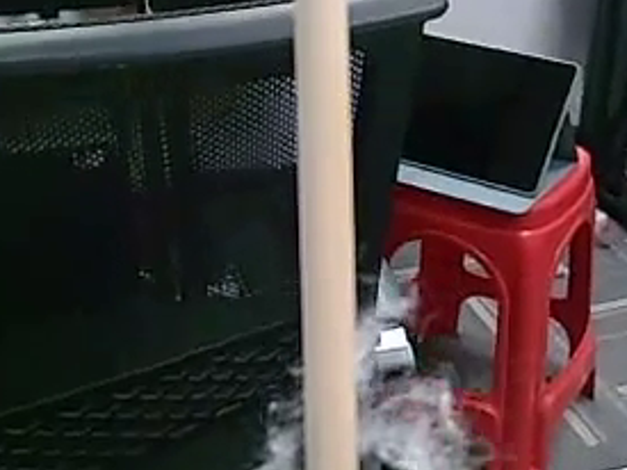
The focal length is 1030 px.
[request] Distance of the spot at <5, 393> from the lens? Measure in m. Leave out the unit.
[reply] 0.643
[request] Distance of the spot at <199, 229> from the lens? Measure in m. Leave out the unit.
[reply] 0.608
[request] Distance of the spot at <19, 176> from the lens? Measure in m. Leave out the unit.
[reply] 0.553
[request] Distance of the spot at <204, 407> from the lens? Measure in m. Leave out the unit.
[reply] 0.685
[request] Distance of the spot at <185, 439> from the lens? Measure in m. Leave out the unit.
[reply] 0.692
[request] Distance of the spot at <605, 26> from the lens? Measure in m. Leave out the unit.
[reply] 2.145
